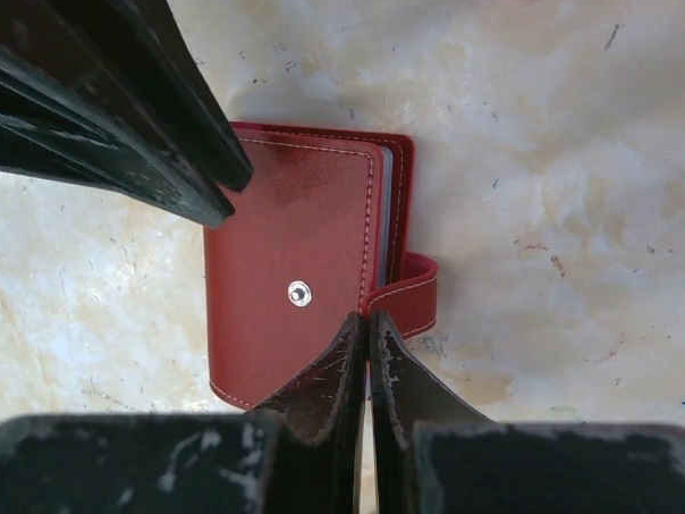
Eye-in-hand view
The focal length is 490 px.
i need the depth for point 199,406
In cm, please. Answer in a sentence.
Point 199,406 sits 23.7 centimeters from the camera.

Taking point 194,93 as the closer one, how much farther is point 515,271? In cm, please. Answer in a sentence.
The depth of point 515,271 exceeds that of point 194,93 by 5.0 centimeters.

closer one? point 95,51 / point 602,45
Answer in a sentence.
In the depth comparison of point 95,51 and point 602,45, the closer one is point 95,51.

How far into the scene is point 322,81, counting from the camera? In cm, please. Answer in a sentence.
Point 322,81 is at a depth of 17.3 centimeters.

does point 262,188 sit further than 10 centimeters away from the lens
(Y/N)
Y

